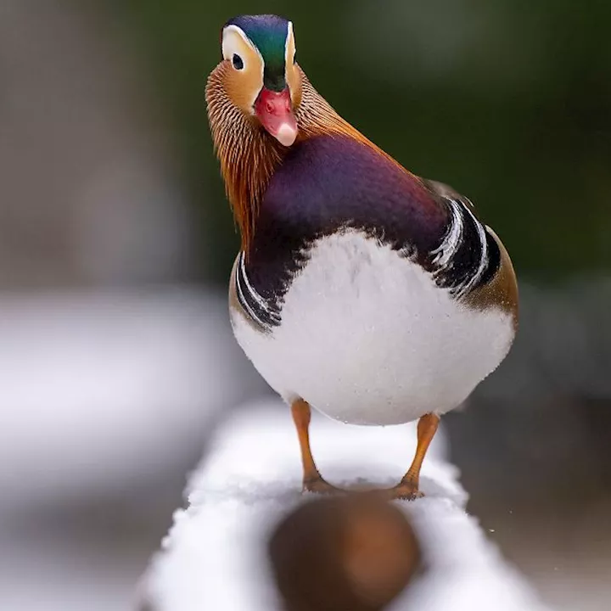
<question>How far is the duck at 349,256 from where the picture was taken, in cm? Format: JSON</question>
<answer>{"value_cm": 63.6}</answer>
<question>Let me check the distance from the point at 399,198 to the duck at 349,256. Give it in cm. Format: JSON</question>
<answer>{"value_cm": 4.6}</answer>
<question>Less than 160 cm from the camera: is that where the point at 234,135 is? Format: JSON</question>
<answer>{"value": true}</answer>
